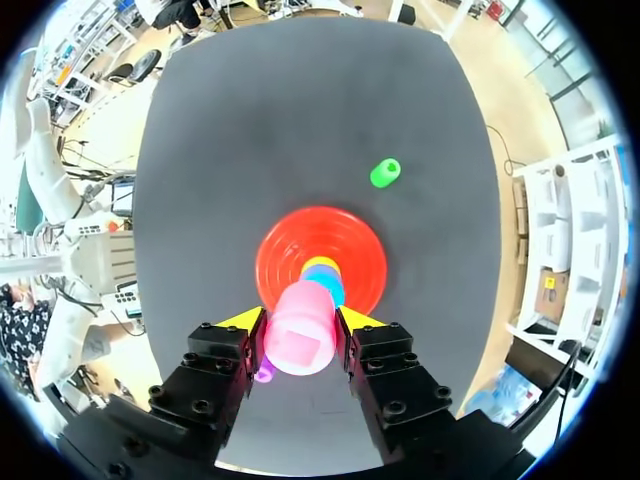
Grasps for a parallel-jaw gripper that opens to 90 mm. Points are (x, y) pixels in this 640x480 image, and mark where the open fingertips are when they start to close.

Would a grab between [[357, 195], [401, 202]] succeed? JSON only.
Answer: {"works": false, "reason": "misses"}

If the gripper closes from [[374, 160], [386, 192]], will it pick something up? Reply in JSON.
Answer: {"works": true}

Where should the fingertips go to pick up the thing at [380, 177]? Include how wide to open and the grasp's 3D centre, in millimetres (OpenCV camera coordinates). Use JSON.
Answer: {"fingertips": [[370, 162], [396, 188]], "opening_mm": 46, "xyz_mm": [95, -74, 248]}

